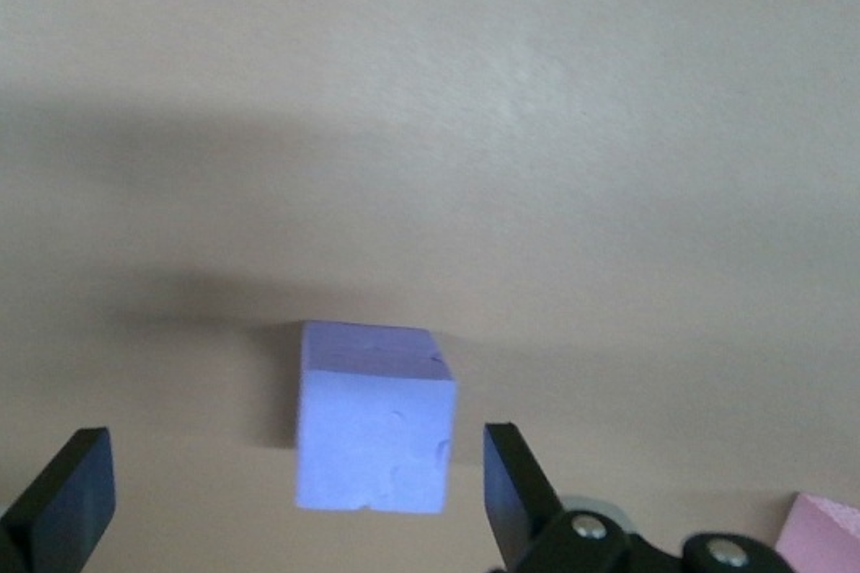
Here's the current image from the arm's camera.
### By how much should the gripper move forward to bring its tips level with the matte purple foam cube at column 379, row 389? A rough figure will do. Say it as you would aloud.
eight centimetres

### Suppose you drive the end effector forward by 8 centimetres. Would you still come up short of the pink block at column 818, row 542? Write 1 for yes and 0 for no.
1

### Determine the left-right offset of the pink block at column 818, row 542 from the fingertips. A rough figure will do. Say it as you would aloud.
twenty-four centimetres to the right

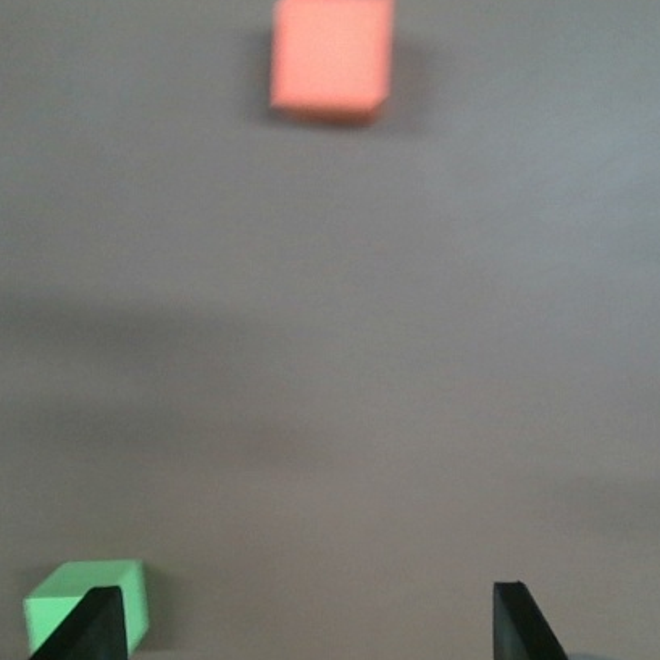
### By how much should the gripper move forward to bring its tips level with the green block at column 75, row 580? A rough figure will do. Say it as you would aloud.
twenty-seven centimetres

### Suppose you drive the end effector forward by 50 centimetres. Would you still come up short of the orange block at column 333, row 33? Write 1 for yes and 0 for no.
0

### Determine the left-right offset of the green block at column 75, row 580 from the fingertips. A rough figure will do. Say it as you would aloud.
nineteen centimetres to the left

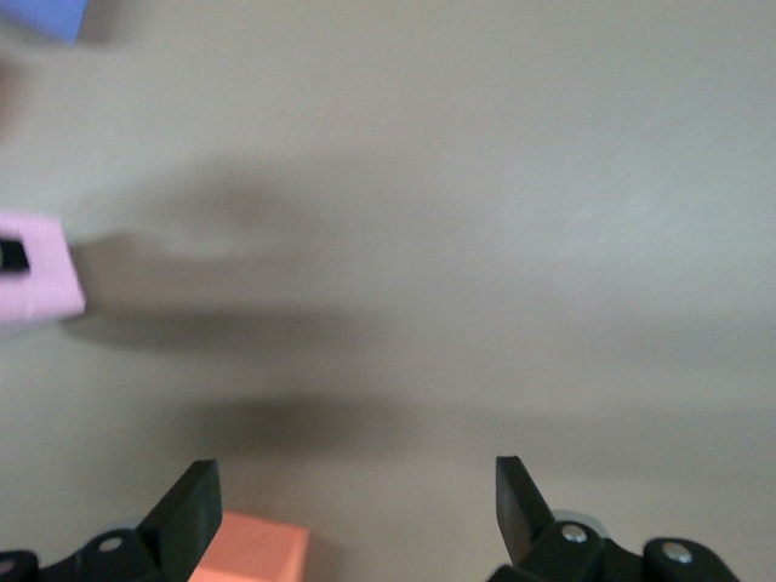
### By how much should the gripper move forward to bring its tips level with the orange block at column 251, row 548? A rough figure will do. Say it as you would aloud.
eleven centimetres

### Suppose you drive the end effector forward by 29 centimetres. Would you still come up short of the pink block at column 44, row 294? Write 1 for yes and 0 for no.
0

### Determine the left-right offset of the pink block at column 44, row 294 from the fingertips. A rough figure will do. Say it as you would aloud.
nineteen centimetres to the left

